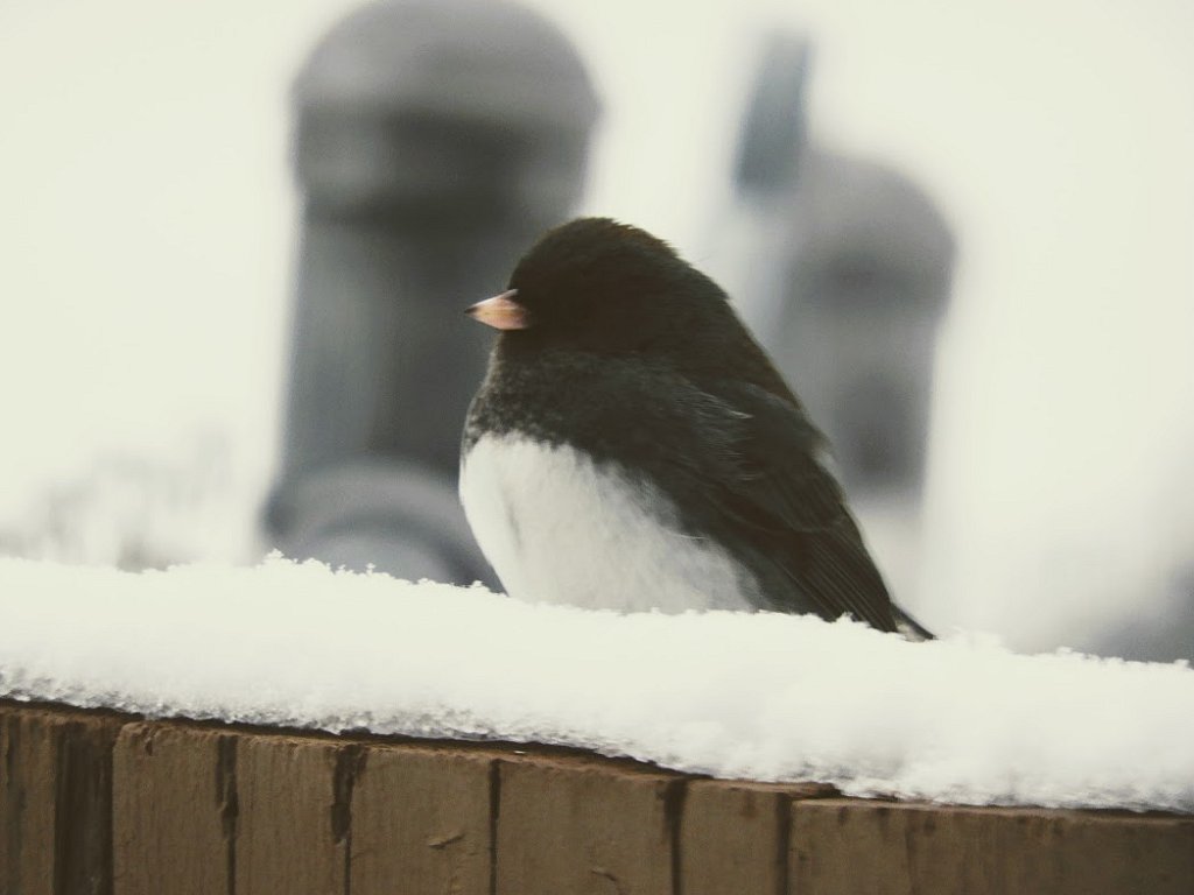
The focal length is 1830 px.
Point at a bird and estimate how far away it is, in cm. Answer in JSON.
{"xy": [652, 446], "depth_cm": 34.9}
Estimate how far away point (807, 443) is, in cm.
38.5
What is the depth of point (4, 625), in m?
0.254
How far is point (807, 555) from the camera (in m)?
0.374
